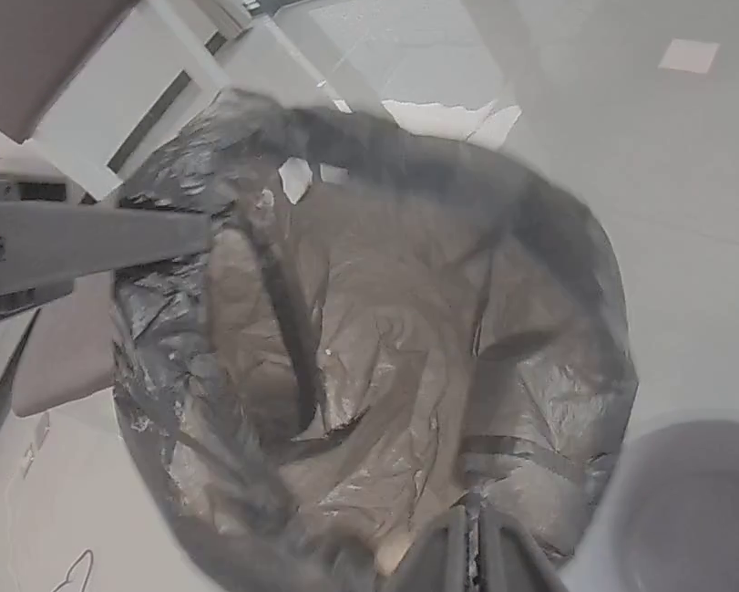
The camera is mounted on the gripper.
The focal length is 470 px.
true distance pixel (437, 122) to pixel (566, 79)	11.9 inches
pixel (625, 74) z-depth	28.8 inches
pixel (178, 94) distance to camera	104.2 inches
pixel (389, 10) to pixel (437, 122) depth separation	19.4 inches
measured depth of pixel (259, 45)	88.5 inches
